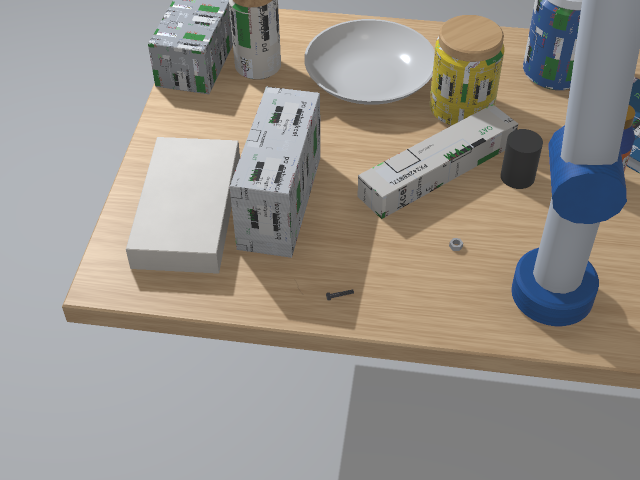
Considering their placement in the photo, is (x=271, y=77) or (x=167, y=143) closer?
(x=167, y=143)

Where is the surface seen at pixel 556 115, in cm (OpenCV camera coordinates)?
(29.2, -15.4, 117.2)

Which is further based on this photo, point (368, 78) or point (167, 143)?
point (368, 78)

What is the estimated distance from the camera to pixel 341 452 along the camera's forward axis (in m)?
1.55

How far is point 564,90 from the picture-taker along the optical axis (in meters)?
1.20

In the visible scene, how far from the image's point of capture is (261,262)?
101.8 centimetres

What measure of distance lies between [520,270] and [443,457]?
26.27 inches

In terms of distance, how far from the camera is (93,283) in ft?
3.28

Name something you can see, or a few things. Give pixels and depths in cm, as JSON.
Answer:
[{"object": "box", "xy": [184, 206], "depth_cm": 102.9}]

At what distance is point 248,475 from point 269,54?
27.52 inches

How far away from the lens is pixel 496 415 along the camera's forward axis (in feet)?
5.24

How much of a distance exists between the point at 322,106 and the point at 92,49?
125.3 cm

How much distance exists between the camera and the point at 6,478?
5.011 ft

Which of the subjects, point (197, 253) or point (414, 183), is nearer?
point (197, 253)

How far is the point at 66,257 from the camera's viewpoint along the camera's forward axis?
183.9cm

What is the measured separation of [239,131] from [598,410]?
83.4 cm

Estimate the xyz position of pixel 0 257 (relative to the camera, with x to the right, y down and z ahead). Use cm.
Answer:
(-61.9, 3.4, 184.0)

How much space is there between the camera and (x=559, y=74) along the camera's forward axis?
1.18 meters
